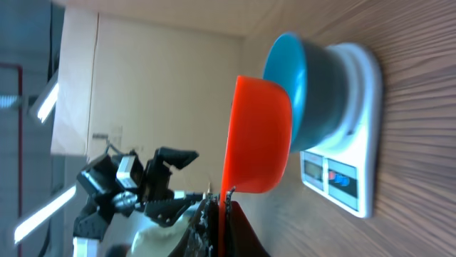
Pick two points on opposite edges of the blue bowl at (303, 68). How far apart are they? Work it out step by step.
Physical size ≈ 14.0 cm
Opposite edges: (287, 33), (326, 136)
Size in the image = √((326 − 287)² + (136 − 33)²) = 110 px
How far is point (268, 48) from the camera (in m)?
0.715
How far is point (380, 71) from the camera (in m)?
0.275
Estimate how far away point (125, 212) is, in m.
0.482
